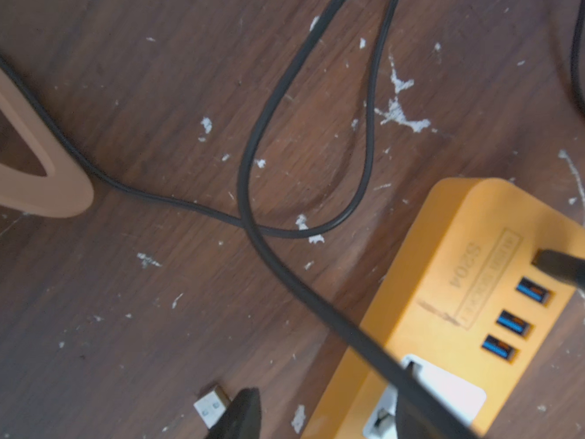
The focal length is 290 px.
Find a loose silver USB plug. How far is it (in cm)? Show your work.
Pixel: (213, 407)
Opposite edges: (200, 417), (226, 394)
Span in the image = √((226 − 200)² + (417 − 394)²) = 35 px
Actual span ≈ 1.5 cm
Depth = focal length × actual span ÷ span in the image = 290 × 1.5 ÷ 35 = 12.4 cm
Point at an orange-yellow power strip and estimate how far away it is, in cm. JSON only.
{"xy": [450, 261], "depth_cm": 10.5}
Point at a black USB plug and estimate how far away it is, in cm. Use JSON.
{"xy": [565, 270], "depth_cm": 9.2}
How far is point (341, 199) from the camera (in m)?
0.131
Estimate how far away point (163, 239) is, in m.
0.129
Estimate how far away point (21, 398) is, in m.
0.131
